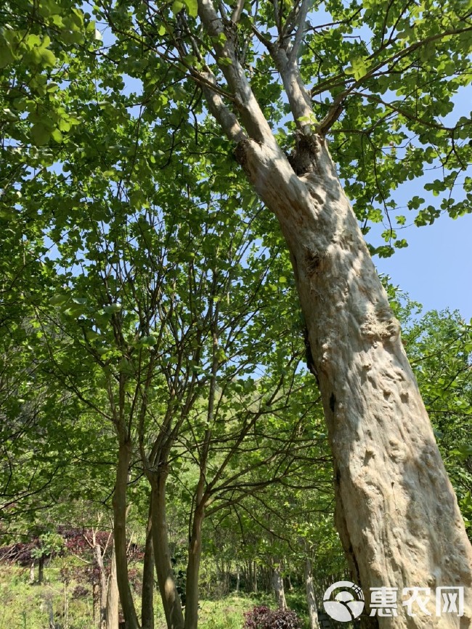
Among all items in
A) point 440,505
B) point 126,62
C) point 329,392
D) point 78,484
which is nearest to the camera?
point 440,505

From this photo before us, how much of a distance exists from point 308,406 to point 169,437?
1.59m

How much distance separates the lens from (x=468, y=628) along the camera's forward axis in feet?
4.15

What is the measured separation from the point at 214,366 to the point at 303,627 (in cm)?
1592

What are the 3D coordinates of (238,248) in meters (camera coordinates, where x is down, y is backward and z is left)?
(-0.83, -5.18, -0.03)

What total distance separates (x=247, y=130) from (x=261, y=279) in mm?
2111

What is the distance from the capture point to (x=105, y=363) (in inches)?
146

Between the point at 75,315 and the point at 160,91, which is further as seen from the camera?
the point at 160,91

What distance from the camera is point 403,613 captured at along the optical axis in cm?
127

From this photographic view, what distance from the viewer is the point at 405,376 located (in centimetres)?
174

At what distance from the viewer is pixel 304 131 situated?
270 cm

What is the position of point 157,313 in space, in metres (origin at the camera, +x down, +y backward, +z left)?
(-0.02, -5.40, 1.02)

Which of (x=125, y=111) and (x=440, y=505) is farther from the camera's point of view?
(x=125, y=111)

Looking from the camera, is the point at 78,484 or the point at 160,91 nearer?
the point at 160,91

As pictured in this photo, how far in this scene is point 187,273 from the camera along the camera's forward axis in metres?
5.37

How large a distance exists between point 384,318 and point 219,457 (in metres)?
7.91

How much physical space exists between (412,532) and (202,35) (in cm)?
442

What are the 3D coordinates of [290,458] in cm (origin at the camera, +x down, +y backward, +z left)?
(178, -511, -67)

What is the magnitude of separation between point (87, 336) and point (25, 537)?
421 centimetres

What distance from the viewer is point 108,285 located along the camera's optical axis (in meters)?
4.53

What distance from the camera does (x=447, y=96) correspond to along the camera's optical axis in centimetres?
403

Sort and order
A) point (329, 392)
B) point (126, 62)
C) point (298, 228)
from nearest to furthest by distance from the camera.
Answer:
point (329, 392), point (298, 228), point (126, 62)

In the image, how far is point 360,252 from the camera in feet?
6.97
